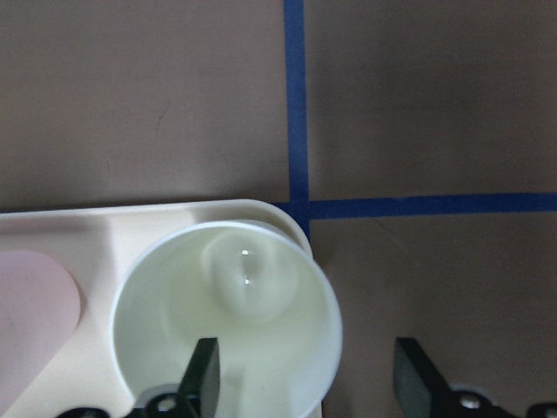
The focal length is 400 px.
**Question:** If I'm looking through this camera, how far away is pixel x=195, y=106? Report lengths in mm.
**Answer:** Maybe 206 millimetres.

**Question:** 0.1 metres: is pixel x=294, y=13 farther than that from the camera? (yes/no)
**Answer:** Yes.

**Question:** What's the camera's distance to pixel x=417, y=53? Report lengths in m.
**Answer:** The camera is 0.201 metres from pixel x=417, y=53.

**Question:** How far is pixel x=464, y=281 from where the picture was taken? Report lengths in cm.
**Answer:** It's about 21.3 centimetres away.

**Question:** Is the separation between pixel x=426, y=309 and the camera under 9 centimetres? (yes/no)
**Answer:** No.

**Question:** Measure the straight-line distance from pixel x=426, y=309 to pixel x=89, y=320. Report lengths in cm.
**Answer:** 18.2 centimetres or so.

